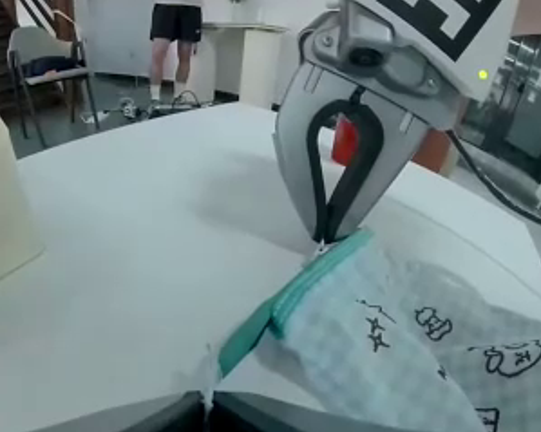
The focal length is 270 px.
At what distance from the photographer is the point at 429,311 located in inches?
6.99

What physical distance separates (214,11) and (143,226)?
3.096 m

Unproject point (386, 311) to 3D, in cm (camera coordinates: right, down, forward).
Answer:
(7.7, 5.9, 17.1)

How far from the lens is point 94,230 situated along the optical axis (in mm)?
177

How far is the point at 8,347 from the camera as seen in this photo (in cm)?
8.7

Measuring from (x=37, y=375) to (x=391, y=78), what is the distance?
25.3 centimetres

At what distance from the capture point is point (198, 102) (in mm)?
2483

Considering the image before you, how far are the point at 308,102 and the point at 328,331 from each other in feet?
0.448

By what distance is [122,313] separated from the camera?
12.7cm

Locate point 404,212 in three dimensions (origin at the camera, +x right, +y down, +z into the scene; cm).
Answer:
(15.0, -0.7, 30.7)

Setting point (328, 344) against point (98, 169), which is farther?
point (98, 169)

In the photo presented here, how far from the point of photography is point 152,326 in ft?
0.415

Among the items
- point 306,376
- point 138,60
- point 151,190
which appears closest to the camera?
point 306,376

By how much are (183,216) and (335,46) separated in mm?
160

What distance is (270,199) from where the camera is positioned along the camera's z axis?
0.264 metres

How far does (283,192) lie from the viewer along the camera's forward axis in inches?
11.08

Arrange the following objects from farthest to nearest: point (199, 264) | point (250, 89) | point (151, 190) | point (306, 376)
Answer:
point (250, 89), point (151, 190), point (199, 264), point (306, 376)

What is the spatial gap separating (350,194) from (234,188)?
0.392 feet

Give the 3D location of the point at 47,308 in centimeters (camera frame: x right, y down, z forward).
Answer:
(-12.5, 5.0, 11.4)

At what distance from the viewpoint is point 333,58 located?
158 mm

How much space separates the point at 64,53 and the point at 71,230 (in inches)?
83.06

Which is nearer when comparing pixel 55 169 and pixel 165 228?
pixel 165 228

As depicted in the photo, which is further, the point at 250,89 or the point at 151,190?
the point at 250,89
